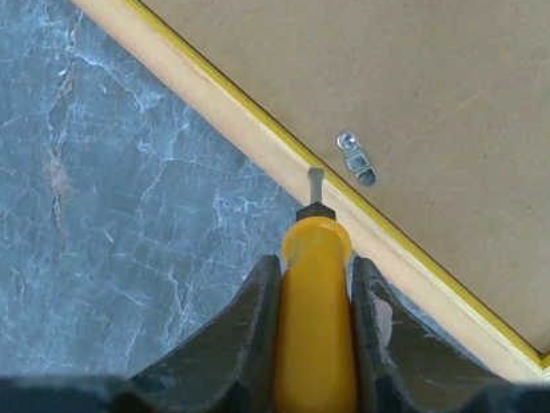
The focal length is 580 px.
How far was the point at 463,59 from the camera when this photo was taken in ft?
0.652

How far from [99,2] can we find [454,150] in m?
0.148

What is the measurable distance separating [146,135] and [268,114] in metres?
0.065

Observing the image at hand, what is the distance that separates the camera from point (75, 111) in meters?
0.273

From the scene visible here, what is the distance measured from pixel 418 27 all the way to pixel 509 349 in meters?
0.127

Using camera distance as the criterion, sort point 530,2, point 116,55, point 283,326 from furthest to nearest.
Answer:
1. point 116,55
2. point 530,2
3. point 283,326

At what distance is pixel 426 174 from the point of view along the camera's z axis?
8.52 inches

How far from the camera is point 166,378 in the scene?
3.02 inches

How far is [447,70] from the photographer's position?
20.2cm

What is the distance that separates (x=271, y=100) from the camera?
228 mm

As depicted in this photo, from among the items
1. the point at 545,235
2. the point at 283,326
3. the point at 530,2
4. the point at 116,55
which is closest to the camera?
the point at 283,326

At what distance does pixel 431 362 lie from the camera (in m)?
0.080

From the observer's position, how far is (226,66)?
0.230 metres

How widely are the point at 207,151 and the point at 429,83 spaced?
0.332 ft

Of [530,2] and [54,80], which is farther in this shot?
[54,80]

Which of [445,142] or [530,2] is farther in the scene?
[445,142]

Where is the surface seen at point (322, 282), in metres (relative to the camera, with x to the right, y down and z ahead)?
(0.010, 0.015, 0.117)

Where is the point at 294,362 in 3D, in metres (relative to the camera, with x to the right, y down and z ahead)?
(0.003, 0.022, 0.083)

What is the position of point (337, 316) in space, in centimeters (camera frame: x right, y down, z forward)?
(1.1, 2.0, 10.4)

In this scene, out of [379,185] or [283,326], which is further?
[379,185]

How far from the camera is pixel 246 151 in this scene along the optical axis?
0.749 ft

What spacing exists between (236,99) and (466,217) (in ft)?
0.326

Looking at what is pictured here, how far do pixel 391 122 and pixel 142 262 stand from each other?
0.468 ft
